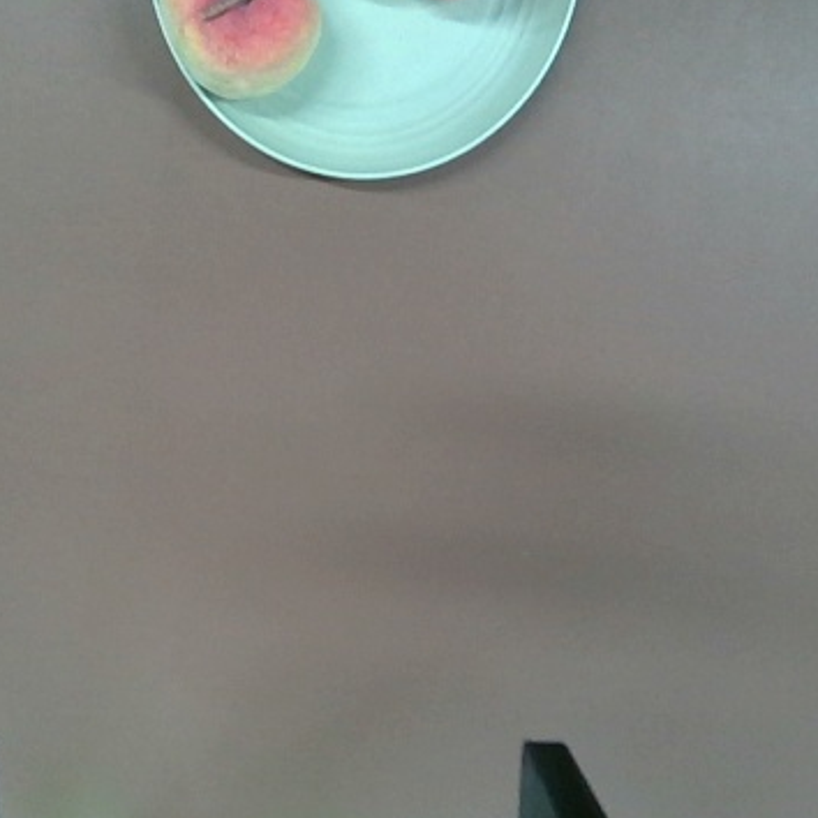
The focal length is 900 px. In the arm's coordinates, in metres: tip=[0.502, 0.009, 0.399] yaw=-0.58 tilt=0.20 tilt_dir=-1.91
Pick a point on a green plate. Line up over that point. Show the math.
Green plate: pixel (389, 98)
Spot straight below the gripper: (267, 336)
Offset right in the picture: about 0.072 m
Offset up in the picture: about 0.134 m
Picture right, in the arm's axes = (cos(yaw), sin(yaw)) = (cos(-0.58), sin(-0.58)) = (0.836, -0.548)
Picture up, in the arm's axes = (-sin(yaw), cos(yaw)) = (0.548, 0.836)
Move = offset right * picture right + offset up * picture up = 0.072 * (0.836, -0.548) + 0.134 * (0.548, 0.836) = (0.134, 0.073) m
Target = tip + move = (0.502, 0.009) + (0.134, 0.073) = (0.636, 0.082) m
Distance to move = sqrt(0.134^2 + 0.073^2) = 0.153 m
Lined up to begin with (within 0.02 m)? 0.153 >= 0.02, so no
